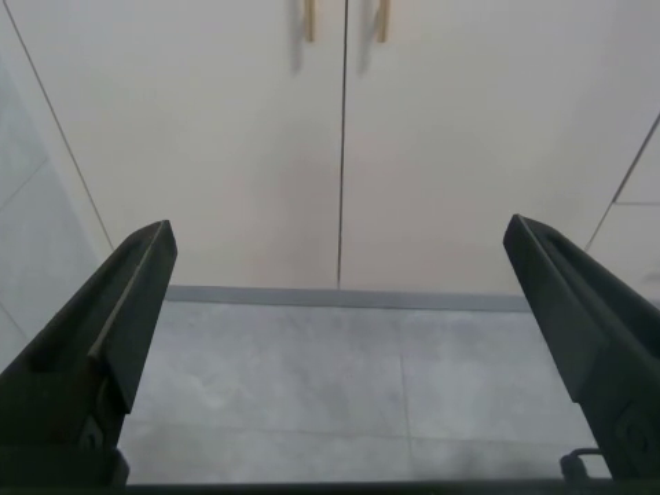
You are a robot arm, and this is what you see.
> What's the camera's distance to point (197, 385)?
I'd say 846mm.
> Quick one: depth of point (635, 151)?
The camera is 662mm from point (635, 151).
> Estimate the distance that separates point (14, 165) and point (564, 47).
approx 740mm
